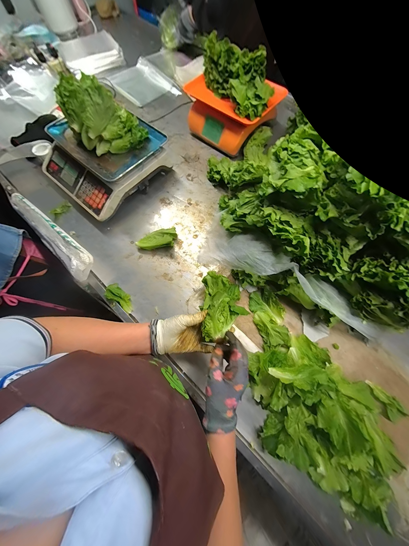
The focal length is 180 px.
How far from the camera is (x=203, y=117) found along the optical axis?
0.63 m

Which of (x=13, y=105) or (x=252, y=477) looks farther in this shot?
(x=13, y=105)

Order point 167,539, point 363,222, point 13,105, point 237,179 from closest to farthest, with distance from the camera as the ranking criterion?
point 167,539, point 363,222, point 237,179, point 13,105

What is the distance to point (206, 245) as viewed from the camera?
550 mm

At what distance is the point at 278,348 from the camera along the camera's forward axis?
423 millimetres

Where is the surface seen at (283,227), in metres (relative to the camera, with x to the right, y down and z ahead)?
(0.158, -0.091, 0.361)

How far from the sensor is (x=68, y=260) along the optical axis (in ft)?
1.56

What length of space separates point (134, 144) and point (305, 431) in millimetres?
847

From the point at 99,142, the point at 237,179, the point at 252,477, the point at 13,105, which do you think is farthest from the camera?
the point at 13,105

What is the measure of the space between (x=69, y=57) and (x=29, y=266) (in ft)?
3.14

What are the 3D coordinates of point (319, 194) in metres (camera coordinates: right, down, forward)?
(0.228, -0.155, 0.355)

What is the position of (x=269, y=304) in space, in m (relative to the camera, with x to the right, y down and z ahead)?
(0.176, 0.084, 0.483)

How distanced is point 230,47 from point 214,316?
751 mm

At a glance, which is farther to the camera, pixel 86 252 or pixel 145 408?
pixel 86 252

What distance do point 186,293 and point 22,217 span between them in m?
0.55

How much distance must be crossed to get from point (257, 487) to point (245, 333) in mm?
592

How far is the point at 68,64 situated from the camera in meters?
0.80

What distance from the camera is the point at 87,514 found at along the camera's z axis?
0.421 feet

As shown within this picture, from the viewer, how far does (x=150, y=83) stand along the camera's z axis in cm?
81.0

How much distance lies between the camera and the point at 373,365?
44.0 cm

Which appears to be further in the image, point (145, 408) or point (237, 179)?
point (237, 179)

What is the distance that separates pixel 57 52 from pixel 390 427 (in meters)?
1.77

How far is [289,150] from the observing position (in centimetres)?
38.3
